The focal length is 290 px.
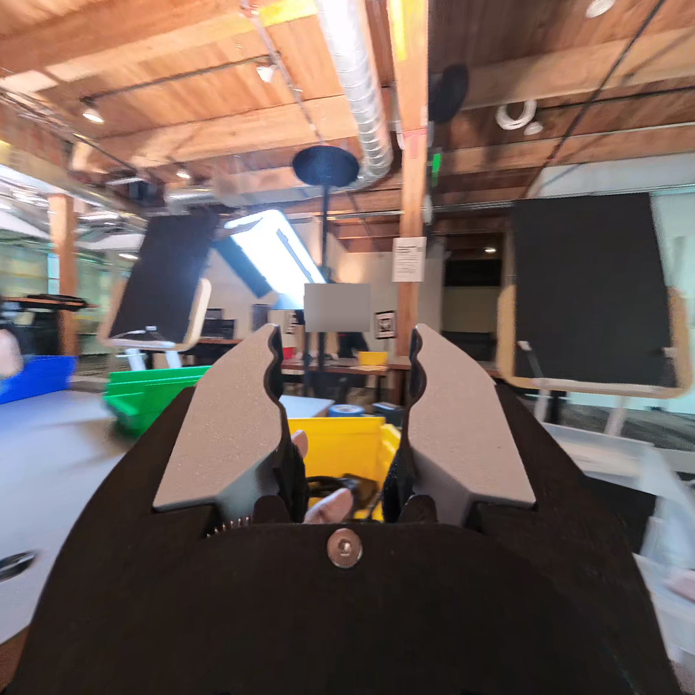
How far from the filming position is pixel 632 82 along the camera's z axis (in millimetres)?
2469

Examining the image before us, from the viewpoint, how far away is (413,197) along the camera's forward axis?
112.76 inches

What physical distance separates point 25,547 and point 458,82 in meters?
3.369

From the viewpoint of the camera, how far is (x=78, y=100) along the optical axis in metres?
3.237

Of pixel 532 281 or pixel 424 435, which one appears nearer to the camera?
pixel 424 435

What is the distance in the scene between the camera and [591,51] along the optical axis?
247.3 cm

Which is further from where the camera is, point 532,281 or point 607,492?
point 532,281

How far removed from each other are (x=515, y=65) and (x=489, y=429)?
3.900 meters

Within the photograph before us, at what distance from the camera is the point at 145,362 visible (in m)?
2.860

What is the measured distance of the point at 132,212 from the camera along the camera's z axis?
454.8 cm

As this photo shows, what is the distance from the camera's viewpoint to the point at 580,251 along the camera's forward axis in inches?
25.42

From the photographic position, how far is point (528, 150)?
12.211ft

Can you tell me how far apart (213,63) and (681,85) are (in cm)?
450.7

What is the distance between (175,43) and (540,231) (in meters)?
3.088

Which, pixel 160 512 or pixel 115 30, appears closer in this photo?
pixel 160 512

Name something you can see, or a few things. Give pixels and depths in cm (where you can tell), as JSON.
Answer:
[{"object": "grey table", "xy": [56, 443], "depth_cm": 49.9}, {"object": "yellow bin", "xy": [338, 440], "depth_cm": 46.9}, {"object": "black cable", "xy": [331, 483]}, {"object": "green bin", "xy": [146, 391], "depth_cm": 50.9}]

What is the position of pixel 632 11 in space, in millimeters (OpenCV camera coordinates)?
(2169, -2557, 2216)

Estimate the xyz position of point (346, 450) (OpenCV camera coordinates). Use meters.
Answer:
(-0.002, 0.166, 0.471)
